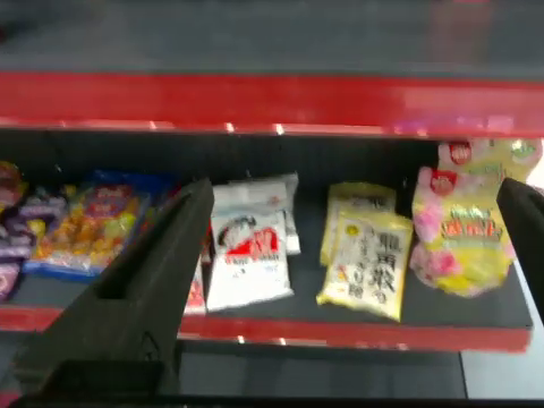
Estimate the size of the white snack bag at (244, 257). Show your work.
Real span ≈ 15.9 cm
Endpoints: (239, 212), (249, 302)
Apparent span = √((249 - 239)² + (302 - 212)²) = 91 px
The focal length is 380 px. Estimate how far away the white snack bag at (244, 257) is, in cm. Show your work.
Depth = focal length × real span / apparent span = 380 × 15.9 / 91 = 66.4 cm
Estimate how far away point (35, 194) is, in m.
0.77
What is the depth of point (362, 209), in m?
0.72
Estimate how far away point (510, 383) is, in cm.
103.6
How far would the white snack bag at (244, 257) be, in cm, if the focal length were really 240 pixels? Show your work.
Depth = focal length × real span / apparent span = 240 × 15.9 / 91 = 41.9 cm
